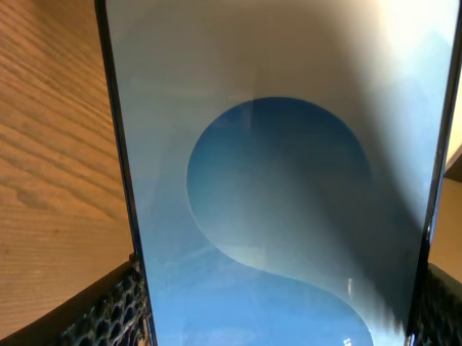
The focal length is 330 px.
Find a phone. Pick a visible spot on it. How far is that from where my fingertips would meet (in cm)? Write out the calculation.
Where the fingertips would meet: pixel (279, 281), depth ~ 9.5 cm
Phone: pixel (283, 78), depth ~ 7.4 cm
Forward = object depth - fingertip depth = 7.4 - 9.5 = -2.1 cm
Right of the fingertips ~ 0.1 cm
Down from the fingertips ~ -5.3 cm
Straight-line distance = sqrt(forward**2 + right**2 + down**2) = sqrt((-2.1)**2 + 0.1**2 + (-5.3)**2) = 5.7 cm
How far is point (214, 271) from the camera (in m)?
0.09
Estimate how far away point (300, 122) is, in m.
0.08
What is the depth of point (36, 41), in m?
0.23
